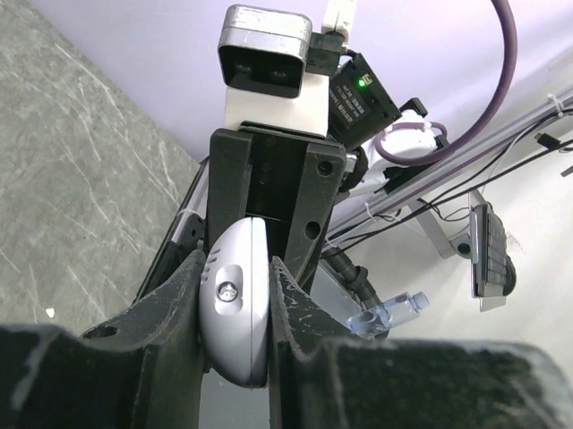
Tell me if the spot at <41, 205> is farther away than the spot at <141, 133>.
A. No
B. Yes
A
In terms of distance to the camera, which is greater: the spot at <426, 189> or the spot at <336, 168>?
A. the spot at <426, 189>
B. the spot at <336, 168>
A
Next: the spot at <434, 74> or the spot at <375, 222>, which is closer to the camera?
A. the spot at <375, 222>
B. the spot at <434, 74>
B
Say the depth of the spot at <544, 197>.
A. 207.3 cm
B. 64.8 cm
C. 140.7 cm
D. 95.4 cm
D
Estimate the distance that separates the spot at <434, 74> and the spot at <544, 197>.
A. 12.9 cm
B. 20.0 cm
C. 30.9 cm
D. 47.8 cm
D
